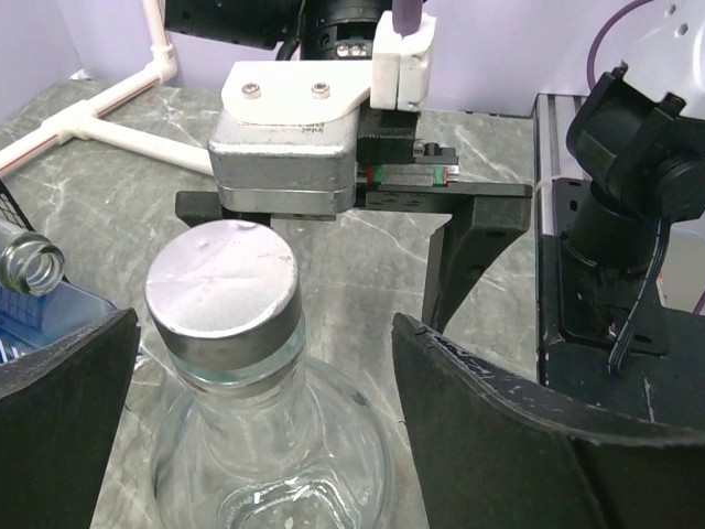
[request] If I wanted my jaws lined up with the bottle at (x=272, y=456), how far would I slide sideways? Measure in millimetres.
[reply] Right 4 mm.
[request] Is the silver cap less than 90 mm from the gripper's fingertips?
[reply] Yes.
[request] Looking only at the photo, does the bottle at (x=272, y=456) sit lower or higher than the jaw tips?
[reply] Lower.
